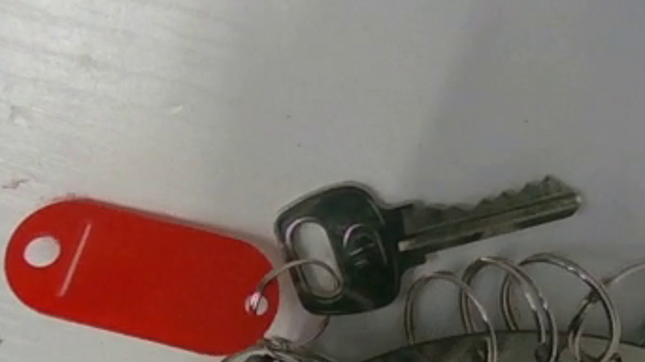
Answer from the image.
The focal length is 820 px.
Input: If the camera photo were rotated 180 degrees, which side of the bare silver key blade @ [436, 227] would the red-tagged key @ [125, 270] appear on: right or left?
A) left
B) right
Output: B) right
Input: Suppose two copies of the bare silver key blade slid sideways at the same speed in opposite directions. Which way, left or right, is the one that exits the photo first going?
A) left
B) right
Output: B) right
